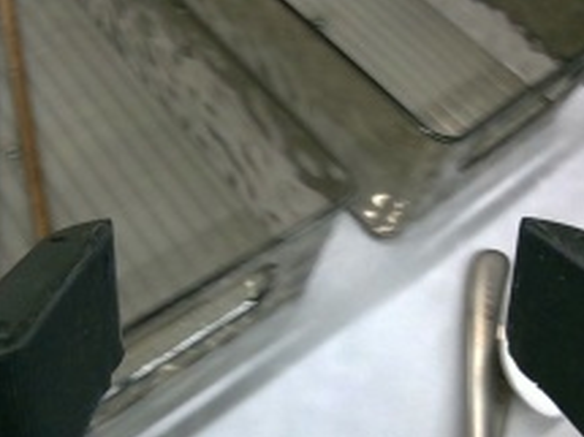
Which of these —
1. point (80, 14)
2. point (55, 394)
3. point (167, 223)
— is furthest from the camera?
point (80, 14)

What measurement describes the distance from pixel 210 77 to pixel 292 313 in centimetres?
10.5

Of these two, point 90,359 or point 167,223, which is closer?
point 90,359

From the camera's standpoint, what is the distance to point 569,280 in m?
0.086

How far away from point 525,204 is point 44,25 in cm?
27.0

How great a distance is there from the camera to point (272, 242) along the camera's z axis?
7.06 inches

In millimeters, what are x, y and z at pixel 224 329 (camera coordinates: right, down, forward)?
(-25, 41, 215)

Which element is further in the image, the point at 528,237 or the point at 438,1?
the point at 438,1

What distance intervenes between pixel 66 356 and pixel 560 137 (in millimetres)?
319

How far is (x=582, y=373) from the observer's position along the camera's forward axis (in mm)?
85

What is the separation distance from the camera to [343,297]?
0.259 metres

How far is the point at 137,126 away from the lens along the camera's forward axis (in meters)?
0.286

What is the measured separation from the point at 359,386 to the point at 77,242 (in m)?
0.176

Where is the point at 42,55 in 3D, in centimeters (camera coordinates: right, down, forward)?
(-13.0, -8.5, 29.9)

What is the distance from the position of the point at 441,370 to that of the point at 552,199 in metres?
0.118

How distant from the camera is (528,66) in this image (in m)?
0.341

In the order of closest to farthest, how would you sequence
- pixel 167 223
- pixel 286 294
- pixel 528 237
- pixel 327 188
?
pixel 528 237 < pixel 327 188 < pixel 286 294 < pixel 167 223

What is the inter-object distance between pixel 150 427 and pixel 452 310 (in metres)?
0.137

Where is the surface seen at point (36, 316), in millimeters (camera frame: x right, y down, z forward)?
(-30, 12, 68)

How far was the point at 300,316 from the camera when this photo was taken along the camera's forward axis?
0.823 ft

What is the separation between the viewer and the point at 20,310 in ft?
0.227

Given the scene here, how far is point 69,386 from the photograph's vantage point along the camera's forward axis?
0.252 feet

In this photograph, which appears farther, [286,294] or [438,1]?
[438,1]
